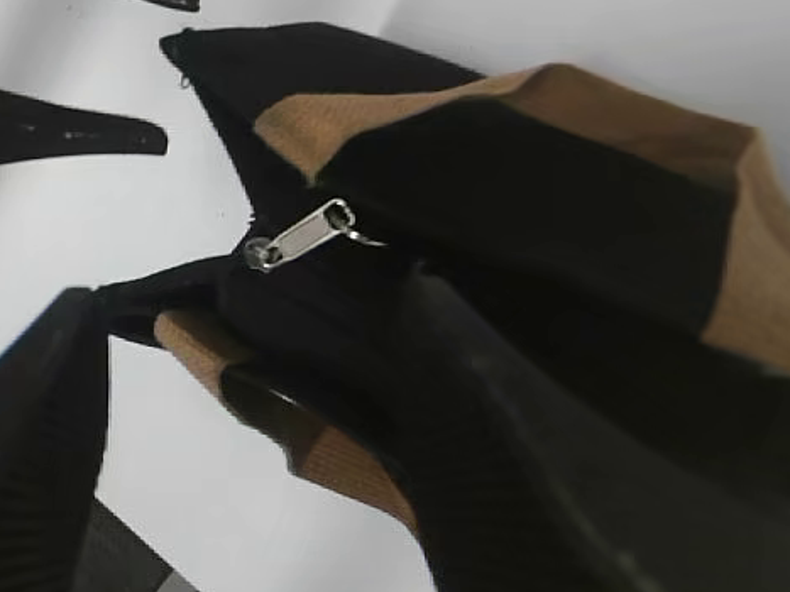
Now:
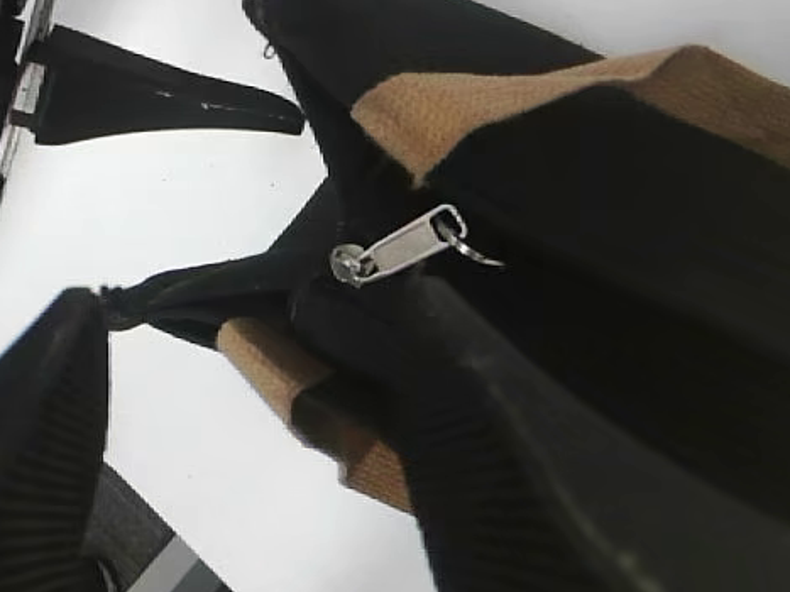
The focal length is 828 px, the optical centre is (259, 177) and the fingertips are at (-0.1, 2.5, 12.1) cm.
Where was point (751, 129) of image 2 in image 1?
[621, 132]
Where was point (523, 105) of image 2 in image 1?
[397, 115]
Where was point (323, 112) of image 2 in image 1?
[233, 129]
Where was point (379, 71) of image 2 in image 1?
[279, 95]
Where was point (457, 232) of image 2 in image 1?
[346, 221]
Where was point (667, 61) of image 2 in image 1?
[533, 77]
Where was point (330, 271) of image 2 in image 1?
[244, 262]
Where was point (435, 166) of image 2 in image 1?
[323, 167]
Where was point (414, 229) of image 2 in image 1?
[311, 220]
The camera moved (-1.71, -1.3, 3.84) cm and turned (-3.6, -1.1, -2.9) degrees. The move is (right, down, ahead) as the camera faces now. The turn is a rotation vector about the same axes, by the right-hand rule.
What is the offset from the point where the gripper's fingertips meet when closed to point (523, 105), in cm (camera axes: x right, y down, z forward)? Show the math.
Same point in image 1: (397, 115)
Lens distortion: small
With the camera's turn undone = (397, 115) rotated by (3.6, 1.1, 2.9) degrees = (419, 70)
Shift in x = 419 − 523 = -104 px
Pixels from centre = 419 − 259 = 160 px
Depth = (focal length × move right − pixels from centre × move ahead) / shift = (828 × (-1.71) − 160 × 3.84) / (-104) = (-1415.88 − 614.4) / (-104) = -2030.28 / (-104) = 19.5 cm
Right of the camera = (x − centre x) × depth / focal length = (523 − 259) × 19.5 / 828 = 6.2 cm
Down from the camera = (y − centre y) × depth / focal length = (105 − 177) × 19.5 / 828 = -1.7 cm
Offset = (right, down, depth) − fingertips = (6.2, -1.7, 19.5) − (-0.1, 2.5, 12.1) = (6.3, -4.2, 7.4) cm
Would the fingertips close on that exact spot? no
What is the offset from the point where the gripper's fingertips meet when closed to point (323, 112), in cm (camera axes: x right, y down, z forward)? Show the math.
Same point in image 1: (233, 129)
Lens distortion: small
With the camera's turn undone = (233, 129) rotated by (3.6, 1.1, 2.9) degrees = (253, 76)
Shift in x = 253 − 323 = -70 px
Pixels from centre = 253 − 259 = -6 px
Depth = (focal length × move right − pixels from centre × move ahead) / shift = (828 × (-1.71) − (-6) × 3.84) / (-70) = (-1415.88 − (-23.04)) / (-70) = -1392.84 / (-70) = 19.9 cm
Right of the camera = (x − centre x) × depth / focal length = (323 − 259) × 19.9 / 828 = 1.5 cm
Down from the camera = (y − centre y) × depth / focal length = (112 − 177) × 19.9 / 828 = -1.6 cm
Offset = (right, down, depth) − fingertips = (1.5, -1.6, 19.9) − (-0.1, 2.5, 12.1) = (1.6, -4.1, 7.8) cm
Would the fingertips close on that exact spot? no
